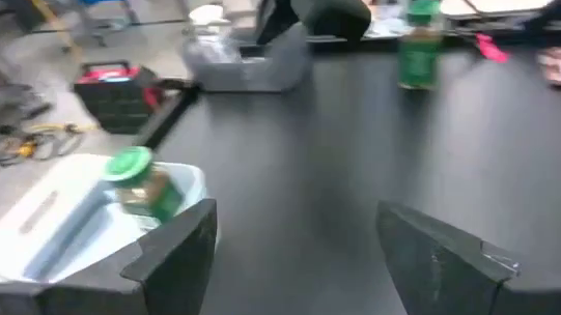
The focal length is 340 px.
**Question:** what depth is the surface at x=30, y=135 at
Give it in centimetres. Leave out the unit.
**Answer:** 243.0

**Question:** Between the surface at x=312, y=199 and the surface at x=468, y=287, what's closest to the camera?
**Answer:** surface at x=468, y=287

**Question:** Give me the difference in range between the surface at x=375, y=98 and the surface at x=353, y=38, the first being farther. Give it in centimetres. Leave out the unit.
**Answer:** 18.9

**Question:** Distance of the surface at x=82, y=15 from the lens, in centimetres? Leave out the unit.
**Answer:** 318.8

